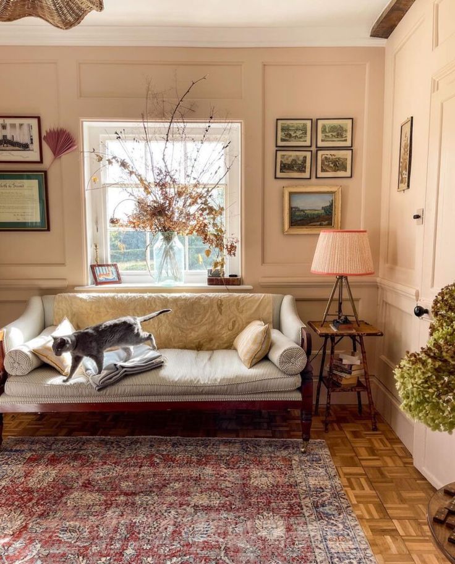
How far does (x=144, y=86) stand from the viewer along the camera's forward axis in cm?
328

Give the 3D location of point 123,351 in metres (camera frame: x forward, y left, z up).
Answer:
(2.74, 0.67, -0.45)

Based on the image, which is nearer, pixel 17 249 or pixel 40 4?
pixel 40 4

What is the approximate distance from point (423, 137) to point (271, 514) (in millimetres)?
2256

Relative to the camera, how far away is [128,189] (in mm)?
3547

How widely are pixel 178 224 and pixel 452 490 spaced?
2515 millimetres

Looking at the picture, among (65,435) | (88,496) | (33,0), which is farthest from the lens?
(65,435)

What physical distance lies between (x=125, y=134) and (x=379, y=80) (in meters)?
2.05

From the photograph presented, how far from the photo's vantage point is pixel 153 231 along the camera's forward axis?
335 centimetres

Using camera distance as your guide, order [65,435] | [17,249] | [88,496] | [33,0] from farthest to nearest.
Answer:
[17,249] > [65,435] > [88,496] > [33,0]

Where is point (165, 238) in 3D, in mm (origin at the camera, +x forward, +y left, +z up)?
(3324, 485, 338)

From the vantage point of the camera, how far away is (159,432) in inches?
115

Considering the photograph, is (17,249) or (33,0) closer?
(33,0)

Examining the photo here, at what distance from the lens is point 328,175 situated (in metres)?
3.34

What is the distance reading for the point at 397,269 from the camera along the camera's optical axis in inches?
117

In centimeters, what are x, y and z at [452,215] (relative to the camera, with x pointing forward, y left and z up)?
(216, -114, 34)

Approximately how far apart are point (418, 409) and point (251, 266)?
2.36 metres

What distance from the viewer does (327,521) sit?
2.01 m

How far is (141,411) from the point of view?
259 centimetres

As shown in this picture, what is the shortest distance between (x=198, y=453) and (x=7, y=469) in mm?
1106

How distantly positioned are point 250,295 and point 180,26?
2.07m

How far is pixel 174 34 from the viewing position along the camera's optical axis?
318cm
